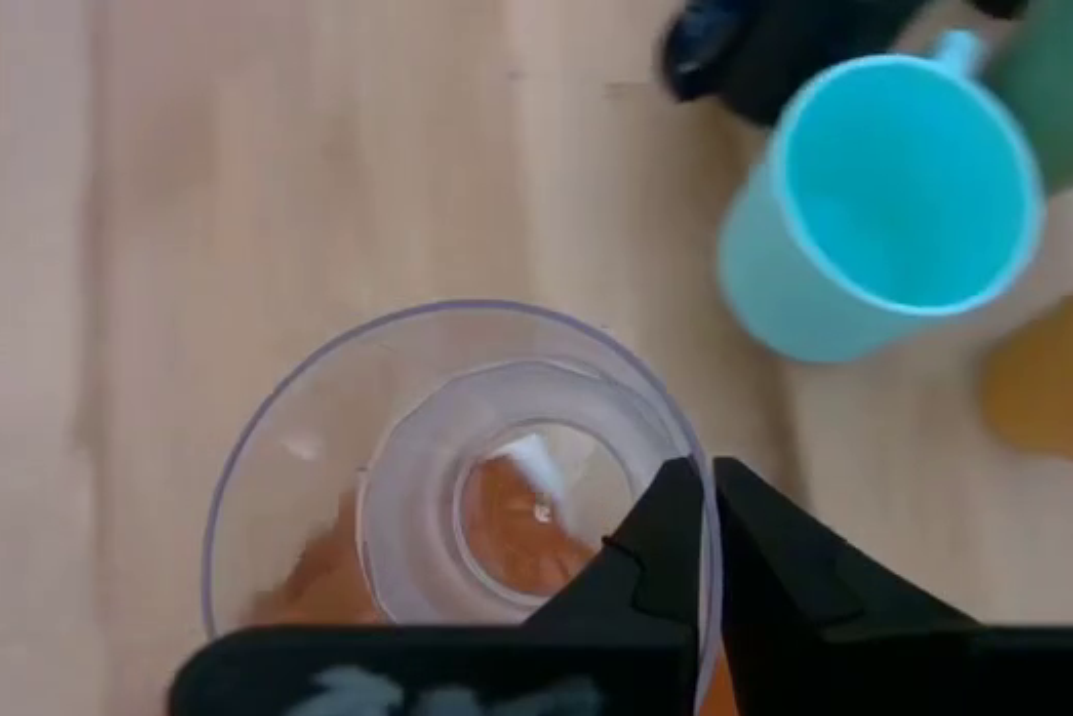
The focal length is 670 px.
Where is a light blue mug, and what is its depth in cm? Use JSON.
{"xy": [887, 212], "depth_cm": 26.1}
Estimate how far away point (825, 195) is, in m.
0.277
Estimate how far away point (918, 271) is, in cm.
24.3
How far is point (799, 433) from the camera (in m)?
0.281
